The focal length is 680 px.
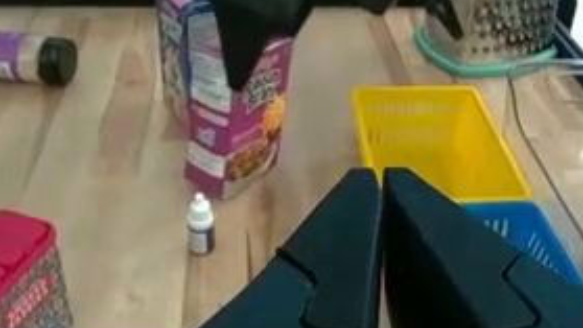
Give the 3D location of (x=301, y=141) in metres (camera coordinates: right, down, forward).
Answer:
(0.010, -0.022, 0.617)

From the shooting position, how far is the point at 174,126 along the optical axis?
629 millimetres

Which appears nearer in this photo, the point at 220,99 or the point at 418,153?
the point at 220,99

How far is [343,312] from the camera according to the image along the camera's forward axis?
0.210 ft

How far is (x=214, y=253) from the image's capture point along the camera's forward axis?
0.51 m

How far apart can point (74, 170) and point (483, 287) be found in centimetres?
54.5

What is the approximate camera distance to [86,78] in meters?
0.69

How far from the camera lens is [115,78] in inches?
27.27

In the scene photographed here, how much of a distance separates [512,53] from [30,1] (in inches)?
22.44

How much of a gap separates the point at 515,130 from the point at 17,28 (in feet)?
1.82

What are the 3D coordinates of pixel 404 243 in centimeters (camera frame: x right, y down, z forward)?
(1.4, 1.0, 8.5)

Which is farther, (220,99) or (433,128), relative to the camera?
(433,128)

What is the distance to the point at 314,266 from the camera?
2.88 inches

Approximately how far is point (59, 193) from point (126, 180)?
52 millimetres

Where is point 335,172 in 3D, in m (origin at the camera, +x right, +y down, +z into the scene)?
(0.038, 0.006, 0.582)

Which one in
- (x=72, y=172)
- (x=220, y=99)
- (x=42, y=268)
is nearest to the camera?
(x=42, y=268)

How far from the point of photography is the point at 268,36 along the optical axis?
1.460 ft

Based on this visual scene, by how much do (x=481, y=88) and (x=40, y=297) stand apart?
478 mm

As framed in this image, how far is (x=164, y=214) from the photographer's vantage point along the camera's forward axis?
53.7 cm

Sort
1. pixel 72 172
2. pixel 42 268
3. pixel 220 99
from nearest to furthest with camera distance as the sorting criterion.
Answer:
pixel 42 268 < pixel 220 99 < pixel 72 172

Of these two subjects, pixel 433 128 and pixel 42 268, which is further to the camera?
pixel 433 128

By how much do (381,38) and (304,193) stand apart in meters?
0.30

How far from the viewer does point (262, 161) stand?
560 millimetres
